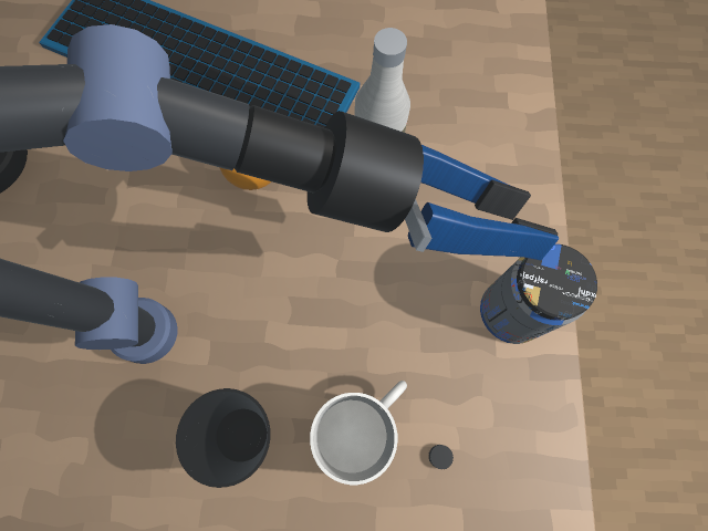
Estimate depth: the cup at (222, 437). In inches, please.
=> 22.5 in.
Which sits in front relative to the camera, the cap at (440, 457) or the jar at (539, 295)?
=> The jar.
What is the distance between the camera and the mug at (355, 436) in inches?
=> 22.7 in.
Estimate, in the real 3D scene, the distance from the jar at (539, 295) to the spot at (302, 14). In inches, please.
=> 21.4 in.
